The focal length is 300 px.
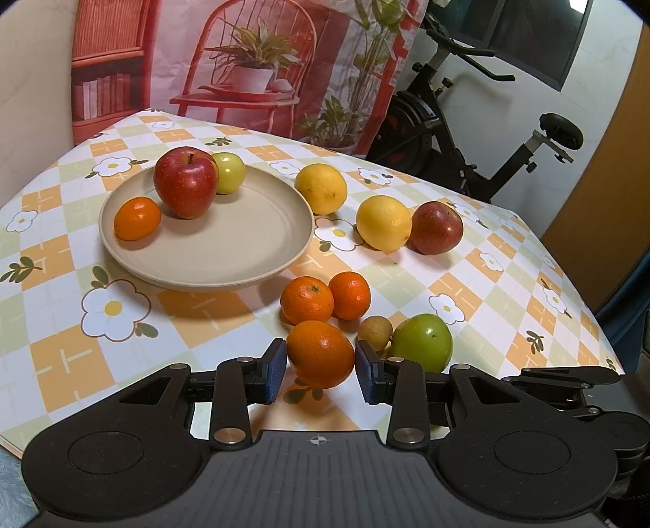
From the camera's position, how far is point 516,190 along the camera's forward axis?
1.241 metres

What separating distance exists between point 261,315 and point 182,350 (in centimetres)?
6.4

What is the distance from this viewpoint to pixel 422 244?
329 mm

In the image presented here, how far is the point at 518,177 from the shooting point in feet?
3.970

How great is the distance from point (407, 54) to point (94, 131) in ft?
4.067

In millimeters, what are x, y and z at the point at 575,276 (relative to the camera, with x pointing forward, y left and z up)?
(705, -811, -8)

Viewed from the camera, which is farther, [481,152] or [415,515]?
[481,152]

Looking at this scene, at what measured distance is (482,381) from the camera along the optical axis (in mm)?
81

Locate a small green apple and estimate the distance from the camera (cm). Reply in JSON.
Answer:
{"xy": [230, 173], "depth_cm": 29.0}

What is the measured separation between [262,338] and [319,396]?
5.6cm

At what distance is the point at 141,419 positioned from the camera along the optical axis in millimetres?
58

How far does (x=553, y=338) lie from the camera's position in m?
0.303

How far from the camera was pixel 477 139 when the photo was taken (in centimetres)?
129.4

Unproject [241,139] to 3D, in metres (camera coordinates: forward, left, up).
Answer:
(0.451, 0.126, 0.221)

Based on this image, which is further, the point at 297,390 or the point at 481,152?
the point at 481,152

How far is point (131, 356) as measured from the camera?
0.539ft

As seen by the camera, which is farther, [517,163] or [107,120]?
[517,163]

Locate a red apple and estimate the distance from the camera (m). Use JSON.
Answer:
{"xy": [437, 228], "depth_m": 0.312}

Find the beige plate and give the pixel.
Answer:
(203,280)

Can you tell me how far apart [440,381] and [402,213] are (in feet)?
0.745

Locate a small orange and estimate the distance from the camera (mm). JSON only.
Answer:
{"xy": [137, 218], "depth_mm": 212}
